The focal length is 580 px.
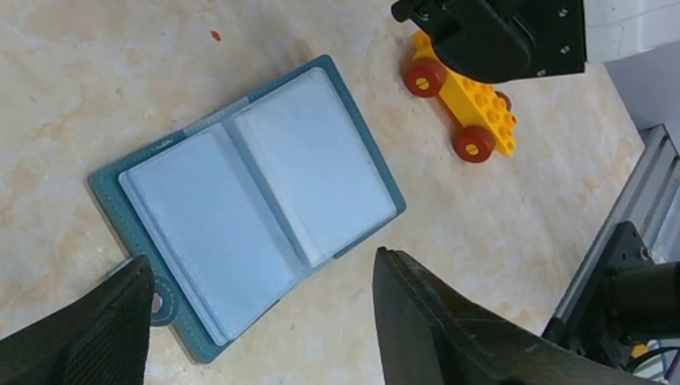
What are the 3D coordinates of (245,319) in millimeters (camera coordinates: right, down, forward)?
(-47, 62, 283)

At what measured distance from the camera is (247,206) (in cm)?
30.0

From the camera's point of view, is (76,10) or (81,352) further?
(76,10)

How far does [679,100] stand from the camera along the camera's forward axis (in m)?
0.74

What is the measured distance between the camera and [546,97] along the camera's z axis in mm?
582

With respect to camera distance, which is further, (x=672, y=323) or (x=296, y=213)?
(x=672, y=323)

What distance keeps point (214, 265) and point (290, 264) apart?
0.05 metres

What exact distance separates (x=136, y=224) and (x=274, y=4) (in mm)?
177

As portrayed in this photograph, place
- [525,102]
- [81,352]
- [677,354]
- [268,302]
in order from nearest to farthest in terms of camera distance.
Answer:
[81,352], [268,302], [525,102], [677,354]

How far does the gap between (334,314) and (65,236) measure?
0.16 metres

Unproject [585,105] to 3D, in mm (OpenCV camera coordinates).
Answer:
(252, -91, 637)

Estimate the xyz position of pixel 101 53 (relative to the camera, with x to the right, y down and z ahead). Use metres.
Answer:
(-0.118, -0.069, 0.274)

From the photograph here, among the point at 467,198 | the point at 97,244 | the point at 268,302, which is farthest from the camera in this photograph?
the point at 467,198

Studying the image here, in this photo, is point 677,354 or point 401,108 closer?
point 401,108

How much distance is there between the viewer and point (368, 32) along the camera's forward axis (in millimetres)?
420

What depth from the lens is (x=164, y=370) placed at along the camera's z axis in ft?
0.85

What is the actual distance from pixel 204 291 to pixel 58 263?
0.220 ft

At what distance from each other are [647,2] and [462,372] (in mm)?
219

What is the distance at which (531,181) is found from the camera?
20.63 inches

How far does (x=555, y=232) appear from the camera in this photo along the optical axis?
1.733ft

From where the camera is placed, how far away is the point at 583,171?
59.5 centimetres

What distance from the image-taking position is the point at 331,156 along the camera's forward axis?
325 mm

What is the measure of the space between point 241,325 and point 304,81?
13.4cm
